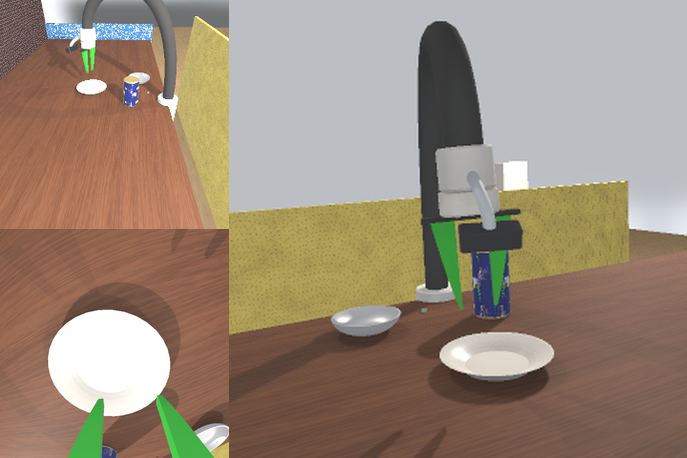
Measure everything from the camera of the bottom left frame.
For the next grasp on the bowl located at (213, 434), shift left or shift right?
right
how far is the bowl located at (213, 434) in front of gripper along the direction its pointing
around 0.073 meters
